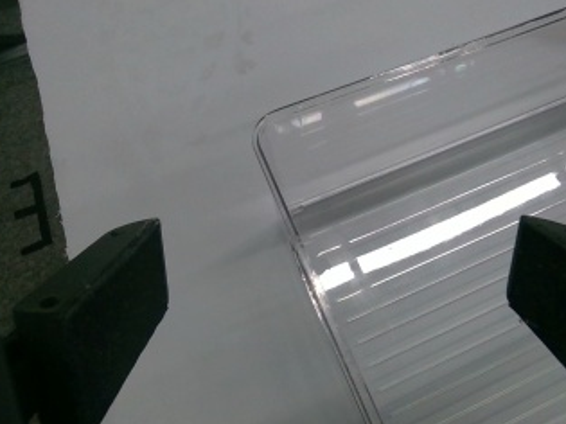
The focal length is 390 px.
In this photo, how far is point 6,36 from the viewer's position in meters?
1.100

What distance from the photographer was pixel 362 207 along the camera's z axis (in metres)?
0.194

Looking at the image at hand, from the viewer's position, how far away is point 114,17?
260mm

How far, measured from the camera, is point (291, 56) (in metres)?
0.236

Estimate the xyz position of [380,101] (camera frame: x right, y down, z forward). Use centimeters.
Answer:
(5.5, -6.2, 21.8)

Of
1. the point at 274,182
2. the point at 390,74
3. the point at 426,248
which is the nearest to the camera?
the point at 426,248

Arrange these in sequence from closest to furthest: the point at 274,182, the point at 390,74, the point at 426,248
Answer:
1. the point at 426,248
2. the point at 274,182
3. the point at 390,74

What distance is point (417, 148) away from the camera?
0.673 ft

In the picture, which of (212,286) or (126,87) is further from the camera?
(126,87)

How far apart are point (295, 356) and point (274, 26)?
0.197 metres

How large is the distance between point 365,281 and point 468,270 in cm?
4.8

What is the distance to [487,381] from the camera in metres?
0.160

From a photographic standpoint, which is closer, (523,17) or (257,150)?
(257,150)

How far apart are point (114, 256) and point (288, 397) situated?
117 mm

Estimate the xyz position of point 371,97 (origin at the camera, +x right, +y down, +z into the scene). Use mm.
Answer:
(50, -65, 220)

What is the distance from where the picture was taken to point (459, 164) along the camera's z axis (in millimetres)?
199

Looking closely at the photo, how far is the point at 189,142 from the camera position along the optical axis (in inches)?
8.58

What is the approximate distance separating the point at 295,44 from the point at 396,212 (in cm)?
12.4

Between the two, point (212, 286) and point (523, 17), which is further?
point (523, 17)

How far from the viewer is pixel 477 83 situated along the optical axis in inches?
8.58

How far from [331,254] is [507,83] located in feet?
0.470

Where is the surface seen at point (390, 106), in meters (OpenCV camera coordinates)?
(0.061, -0.059, 0.216)
